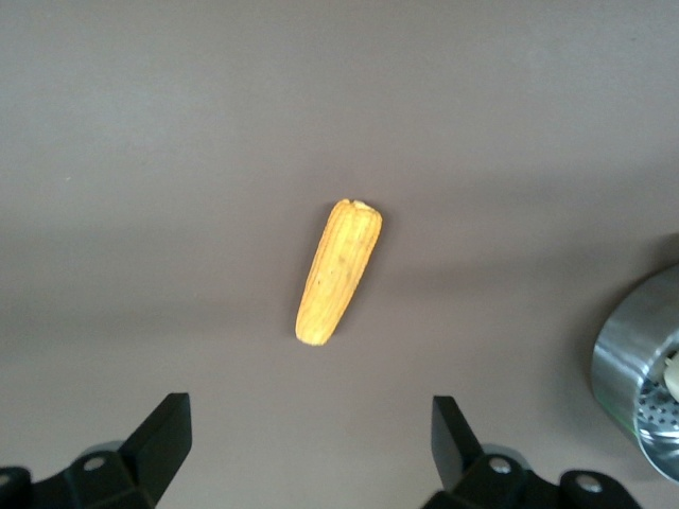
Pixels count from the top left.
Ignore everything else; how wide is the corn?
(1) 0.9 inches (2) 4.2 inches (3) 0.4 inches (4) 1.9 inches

4

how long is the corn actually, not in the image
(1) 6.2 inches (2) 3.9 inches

1

